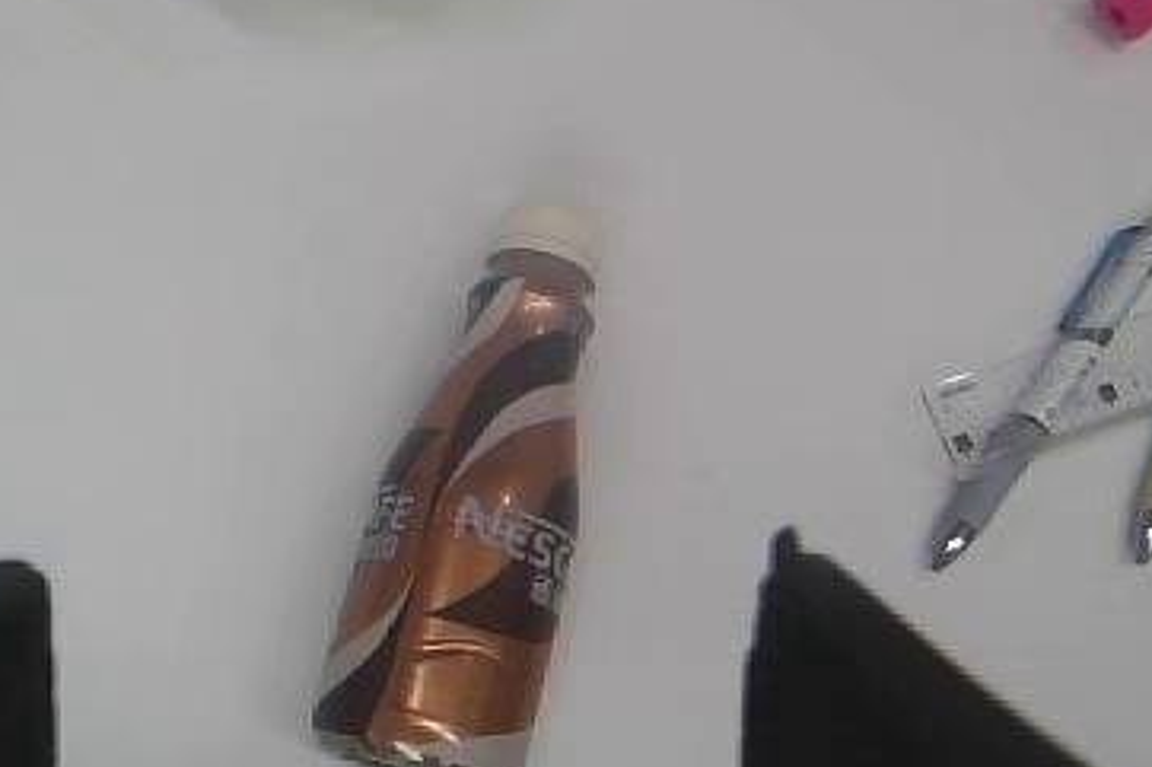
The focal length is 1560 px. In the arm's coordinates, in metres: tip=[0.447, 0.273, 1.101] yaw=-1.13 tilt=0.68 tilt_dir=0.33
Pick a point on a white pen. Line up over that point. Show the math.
White pen: pixel (1131, 259)
Spot straight below the gripper: (274, 737)
Offset right in the image ≈ 0.265 m
Offset up in the image ≈ 0.149 m
Image right, in the arm's axes = (cos(yaw), sin(yaw)) = (cos(-1.13), sin(-1.13)) = (0.427, -0.904)
Image up, in the arm's axes = (-sin(yaw), cos(yaw)) = (0.904, 0.427)
Move = offset right × image right + offset up × image up = 0.265 × (0.427, -0.904) + 0.149 × (0.904, 0.427) = (0.248, -0.176) m
Target = tip + move = (0.447, 0.273) + (0.248, -0.176) = (0.695, 0.097) m
Length of the move = √(0.248² + (-0.176)²) = 0.304 m
Lined up to begin with (within 0.02 m)? 0.304 ≥ 0.02, so no
